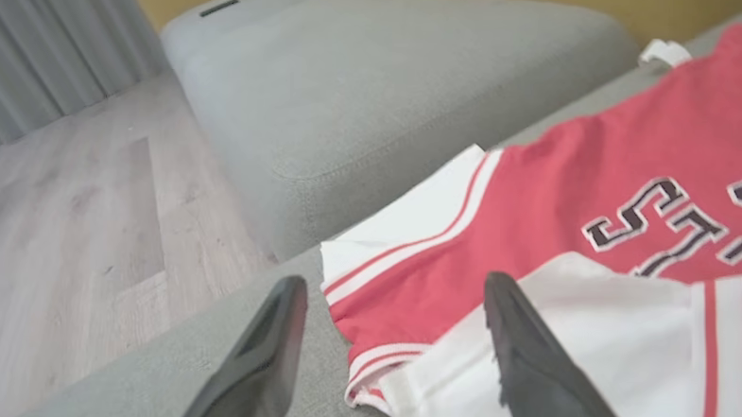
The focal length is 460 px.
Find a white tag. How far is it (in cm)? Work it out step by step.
Location: (667, 51)
Edge pixels: (642, 51), (691, 55)
Size in the image = √((691 − 642)² + (55 − 51)²) = 49 px
True size ≈ 3.8 cm
Distance from the camera = focal length × true size / size in the image = 460 × 3.8 / 49 = 35.7 cm
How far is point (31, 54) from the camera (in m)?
2.83
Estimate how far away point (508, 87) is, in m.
0.56
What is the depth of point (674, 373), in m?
0.16
